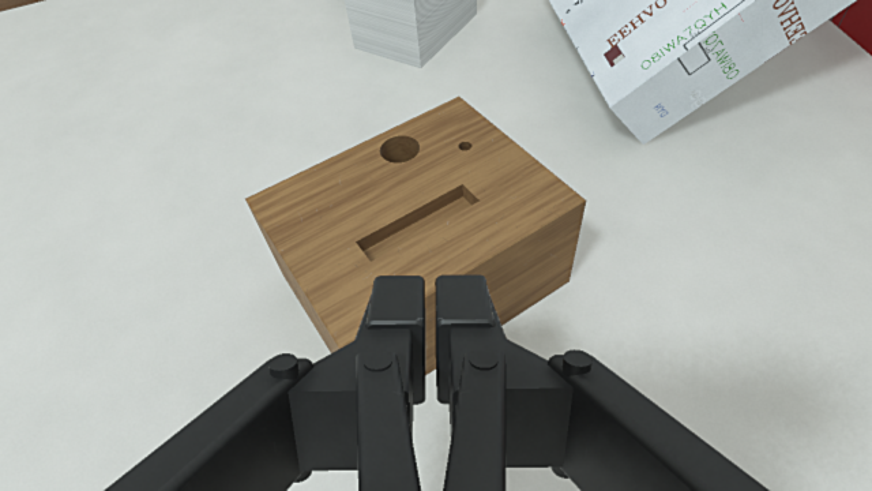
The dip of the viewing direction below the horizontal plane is 51°.
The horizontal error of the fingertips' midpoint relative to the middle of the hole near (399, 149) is 9.5 cm.
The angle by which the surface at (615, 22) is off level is 40°.
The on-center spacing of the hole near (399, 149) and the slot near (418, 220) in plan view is 3.8 cm.
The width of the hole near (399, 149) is 1.5 cm.
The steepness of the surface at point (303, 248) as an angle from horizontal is 0°.
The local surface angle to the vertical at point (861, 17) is 0°.
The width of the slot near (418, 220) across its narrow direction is 1.0 cm.
